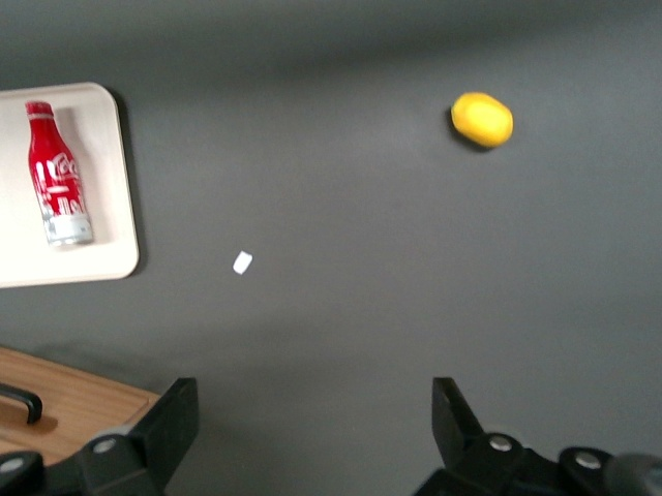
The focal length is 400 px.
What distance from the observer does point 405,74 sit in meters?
0.526

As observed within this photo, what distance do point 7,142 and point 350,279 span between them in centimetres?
51.7

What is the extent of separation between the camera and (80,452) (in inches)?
3.74

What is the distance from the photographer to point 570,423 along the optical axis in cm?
57.3

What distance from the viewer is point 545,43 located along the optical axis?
516mm

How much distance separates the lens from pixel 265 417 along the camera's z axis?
0.586 meters

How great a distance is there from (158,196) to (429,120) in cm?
38.7

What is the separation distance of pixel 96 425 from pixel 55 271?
232 millimetres

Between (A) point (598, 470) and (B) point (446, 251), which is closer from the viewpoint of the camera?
(A) point (598, 470)

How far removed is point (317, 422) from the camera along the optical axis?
58.4 cm

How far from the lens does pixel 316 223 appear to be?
55.2 centimetres

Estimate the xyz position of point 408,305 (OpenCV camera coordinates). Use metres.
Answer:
(0.101, 0.080, 0.561)

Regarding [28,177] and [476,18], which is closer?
[476,18]

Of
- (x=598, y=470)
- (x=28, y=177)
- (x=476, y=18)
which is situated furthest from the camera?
(x=28, y=177)

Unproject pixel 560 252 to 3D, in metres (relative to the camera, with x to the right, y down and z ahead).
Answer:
(0.309, 0.006, 0.546)

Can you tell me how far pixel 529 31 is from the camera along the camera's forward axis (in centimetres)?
51.5

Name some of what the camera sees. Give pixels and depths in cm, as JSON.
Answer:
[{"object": "tray", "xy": [32, 265], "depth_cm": 57.2}]

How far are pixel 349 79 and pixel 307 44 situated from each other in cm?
7.1
